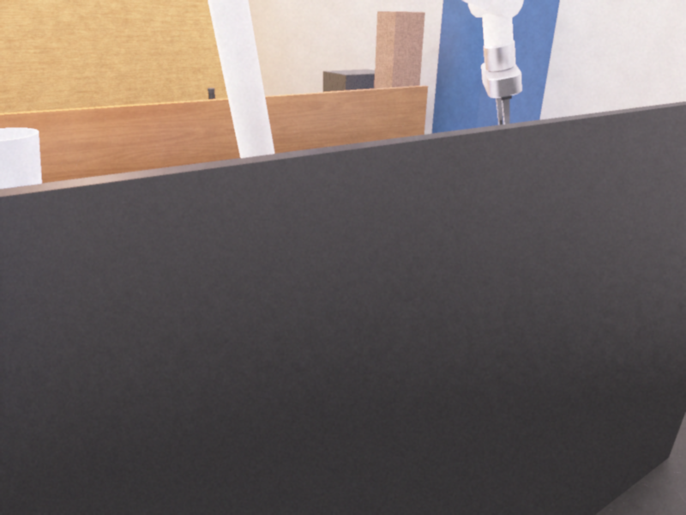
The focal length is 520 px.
the spot at column 502, row 251 camera depth (inches): 26.1
which nearer the spot at column 14, row 256 or the spot at column 226, row 84: spot at column 14, row 256
lens-to-spot at column 225, row 222 distance (inches): 17.2
camera depth of the spot at column 28, row 152 (inches): 25.9
additional distance the spot at column 143, row 145 beyond the spot at column 221, row 39 (inches): 30.8
